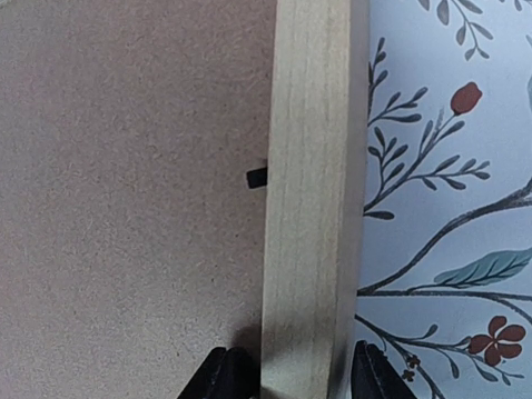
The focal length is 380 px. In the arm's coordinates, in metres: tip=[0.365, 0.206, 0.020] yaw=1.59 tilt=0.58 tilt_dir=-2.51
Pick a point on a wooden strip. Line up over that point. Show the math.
Wooden strip: at (317, 127)
Spot straight below the gripper: (294, 363)
Gap right in the picture ≈ 0.011 m
Gap up in the picture ≈ 0.061 m
Picture right, in the arm's axes = (cos(yaw), sin(yaw)) = (cos(1.59), sin(1.59)) = (-0.019, 1.000)
Picture up, in the arm's axes = (-sin(yaw), cos(yaw)) = (-1.000, -0.019)
Move = gap right × picture right + gap up × picture up = 0.011 × (-0.019, 1.000) + 0.061 × (-1.000, -0.019) = (-0.061, 0.010) m
Target = tip + move = (0.365, 0.206) + (-0.061, 0.010) = (0.304, 0.216) m
Length of the move = √((-0.061)² + 0.010²) = 0.062 m
Lined up already (within 0.02 m)? 0.062 ≥ 0.02, so no
